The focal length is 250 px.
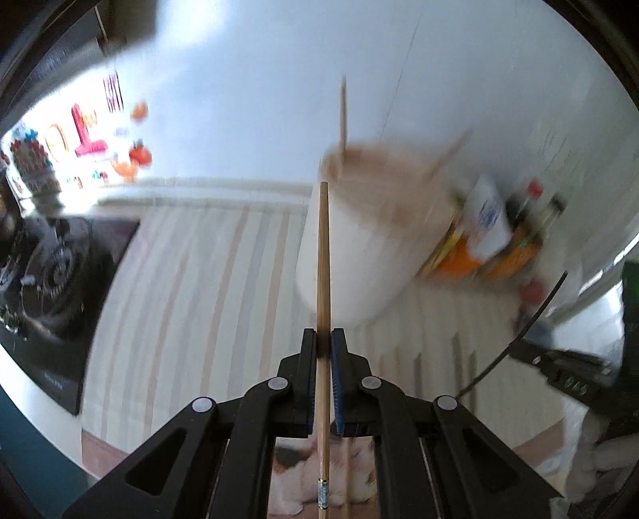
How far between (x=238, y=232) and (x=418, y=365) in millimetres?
384

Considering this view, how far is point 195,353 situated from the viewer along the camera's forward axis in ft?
0.994

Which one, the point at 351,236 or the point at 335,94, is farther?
the point at 335,94

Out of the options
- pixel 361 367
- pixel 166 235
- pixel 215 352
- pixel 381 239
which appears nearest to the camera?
pixel 361 367

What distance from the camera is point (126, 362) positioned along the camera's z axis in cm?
26.7

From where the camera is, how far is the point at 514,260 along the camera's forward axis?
1.202 feet

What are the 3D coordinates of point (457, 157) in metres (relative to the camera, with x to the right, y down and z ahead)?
(0.241, -0.205, 0.353)

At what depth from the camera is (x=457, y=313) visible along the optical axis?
40.7cm

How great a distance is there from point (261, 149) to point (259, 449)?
0.420 m

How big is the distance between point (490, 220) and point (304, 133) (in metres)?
0.321

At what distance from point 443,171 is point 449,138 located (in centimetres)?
7.2

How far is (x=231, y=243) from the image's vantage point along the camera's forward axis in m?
0.408

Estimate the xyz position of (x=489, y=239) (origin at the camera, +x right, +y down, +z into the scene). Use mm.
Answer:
(252, -49, 304)

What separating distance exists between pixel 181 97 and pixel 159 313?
35.2 cm

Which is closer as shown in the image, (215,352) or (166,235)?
(215,352)

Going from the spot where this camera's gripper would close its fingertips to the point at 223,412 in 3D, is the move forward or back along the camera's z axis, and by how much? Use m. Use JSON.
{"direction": "back", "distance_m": 0.068}

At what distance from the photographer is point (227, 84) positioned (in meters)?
0.263

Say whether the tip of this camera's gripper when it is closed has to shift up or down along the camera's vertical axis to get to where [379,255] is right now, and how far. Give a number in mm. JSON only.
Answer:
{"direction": "up", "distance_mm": 51}

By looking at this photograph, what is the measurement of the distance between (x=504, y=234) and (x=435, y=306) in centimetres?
18.5

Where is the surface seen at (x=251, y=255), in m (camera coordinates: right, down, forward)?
(-0.120, -0.028, 0.402)

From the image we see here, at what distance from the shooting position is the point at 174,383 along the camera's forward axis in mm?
273

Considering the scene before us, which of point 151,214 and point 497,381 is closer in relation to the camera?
point 497,381

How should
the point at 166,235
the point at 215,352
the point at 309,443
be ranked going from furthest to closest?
the point at 166,235, the point at 215,352, the point at 309,443

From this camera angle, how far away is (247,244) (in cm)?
41.2

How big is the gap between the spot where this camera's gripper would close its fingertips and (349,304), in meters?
0.183

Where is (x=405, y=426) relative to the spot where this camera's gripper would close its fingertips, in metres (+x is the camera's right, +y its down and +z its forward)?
(0.023, 0.008, -0.076)

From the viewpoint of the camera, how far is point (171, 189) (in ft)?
1.386
